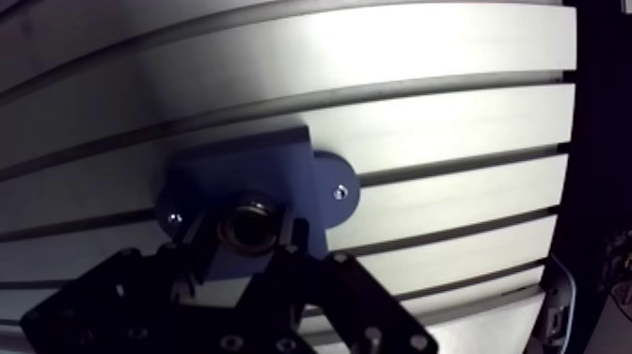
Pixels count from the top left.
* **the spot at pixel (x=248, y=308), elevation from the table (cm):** 11
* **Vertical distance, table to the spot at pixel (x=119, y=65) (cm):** 0
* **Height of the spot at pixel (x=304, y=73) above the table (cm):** 0
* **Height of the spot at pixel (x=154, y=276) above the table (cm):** 9
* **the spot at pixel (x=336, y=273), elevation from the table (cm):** 9
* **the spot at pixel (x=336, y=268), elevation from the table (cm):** 8
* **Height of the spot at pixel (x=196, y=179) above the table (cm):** 2
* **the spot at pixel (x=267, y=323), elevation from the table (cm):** 12
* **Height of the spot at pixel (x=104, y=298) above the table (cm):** 10
